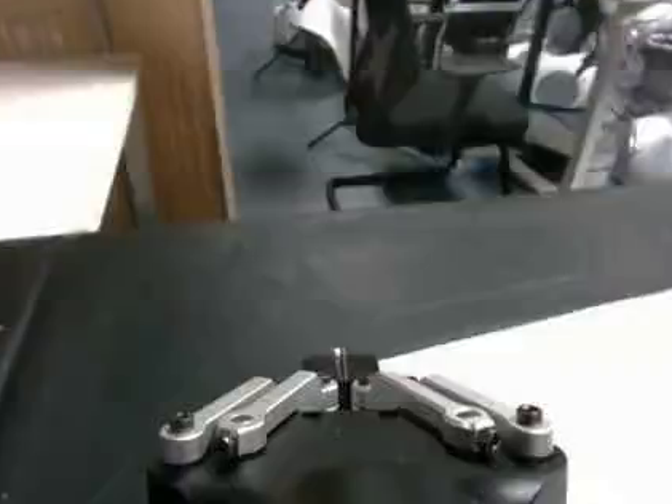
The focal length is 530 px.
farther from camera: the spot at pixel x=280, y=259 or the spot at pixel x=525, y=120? The spot at pixel x=525, y=120
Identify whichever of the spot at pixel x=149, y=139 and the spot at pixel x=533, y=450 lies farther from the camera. The spot at pixel x=149, y=139
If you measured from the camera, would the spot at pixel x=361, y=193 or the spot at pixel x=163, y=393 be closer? The spot at pixel x=163, y=393
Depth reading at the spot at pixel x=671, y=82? ~302.7 centimeters
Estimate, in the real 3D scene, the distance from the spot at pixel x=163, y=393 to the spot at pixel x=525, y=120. ~156.2 centimeters
